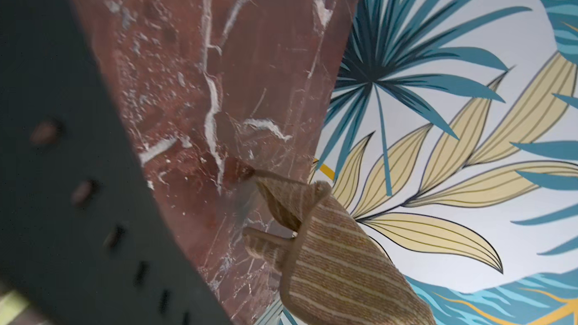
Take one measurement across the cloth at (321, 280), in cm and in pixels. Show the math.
True size ~ 8.7 cm
Edges: (287, 309), (372, 239)
Apparent size = sqrt((372 - 287)**2 + (309 - 239)**2) = 110 px
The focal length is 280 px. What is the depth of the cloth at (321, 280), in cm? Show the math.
Distance = focal length * true size / apparent size = 280 * 8.7 / 110 = 22.1 cm
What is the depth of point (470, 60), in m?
0.432
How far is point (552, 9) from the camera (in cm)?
37.9
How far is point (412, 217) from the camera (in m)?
0.511
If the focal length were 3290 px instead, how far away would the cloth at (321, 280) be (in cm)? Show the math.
Distance = focal length * true size / apparent size = 3290 * 8.7 / 110 = 260.2 cm
